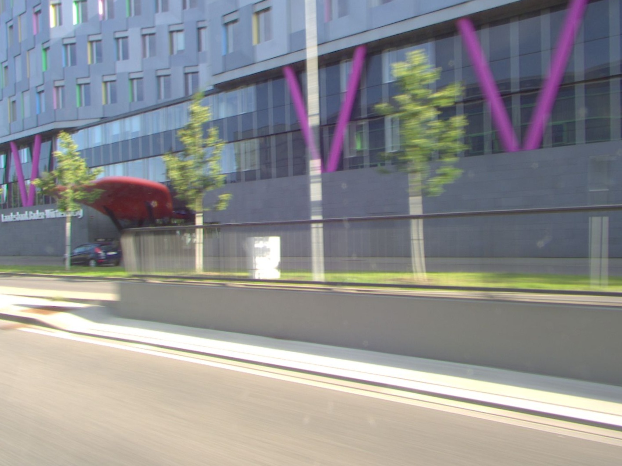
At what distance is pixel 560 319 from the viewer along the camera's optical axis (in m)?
4.54

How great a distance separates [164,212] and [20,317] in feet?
86.8

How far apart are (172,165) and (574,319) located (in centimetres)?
1471

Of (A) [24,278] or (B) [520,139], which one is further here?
(B) [520,139]

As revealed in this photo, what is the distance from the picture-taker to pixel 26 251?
145ft

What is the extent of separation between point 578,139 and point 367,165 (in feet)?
34.8

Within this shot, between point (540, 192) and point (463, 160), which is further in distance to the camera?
point (463, 160)

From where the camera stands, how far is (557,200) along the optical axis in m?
19.7

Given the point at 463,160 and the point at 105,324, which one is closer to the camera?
the point at 105,324

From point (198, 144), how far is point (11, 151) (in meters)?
42.1

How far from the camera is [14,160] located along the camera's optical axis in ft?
158

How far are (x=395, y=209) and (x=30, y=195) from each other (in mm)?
39040

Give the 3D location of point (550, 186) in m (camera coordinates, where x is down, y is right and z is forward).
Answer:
(-2.04, 10.99, 19.84)

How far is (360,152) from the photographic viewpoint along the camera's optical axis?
30908 millimetres

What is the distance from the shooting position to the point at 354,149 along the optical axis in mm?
26124

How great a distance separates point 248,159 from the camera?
30.2 m

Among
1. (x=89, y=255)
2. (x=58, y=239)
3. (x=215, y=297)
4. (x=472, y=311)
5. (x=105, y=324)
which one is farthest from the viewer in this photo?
(x=58, y=239)

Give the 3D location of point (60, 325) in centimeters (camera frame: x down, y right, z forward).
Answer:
(161, -450, 771)

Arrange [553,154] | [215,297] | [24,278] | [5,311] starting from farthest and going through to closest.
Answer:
[553,154], [24,278], [5,311], [215,297]

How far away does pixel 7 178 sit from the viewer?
161 feet

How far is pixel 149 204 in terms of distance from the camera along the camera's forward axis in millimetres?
32983

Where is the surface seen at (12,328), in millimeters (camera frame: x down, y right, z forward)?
(1632, -5287, 7578)

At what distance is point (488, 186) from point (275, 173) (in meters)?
13.7
